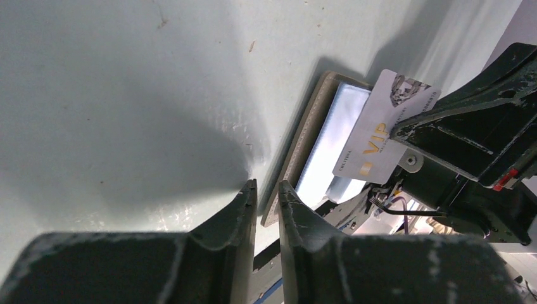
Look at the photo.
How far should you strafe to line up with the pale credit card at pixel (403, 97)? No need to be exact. 4 inches right
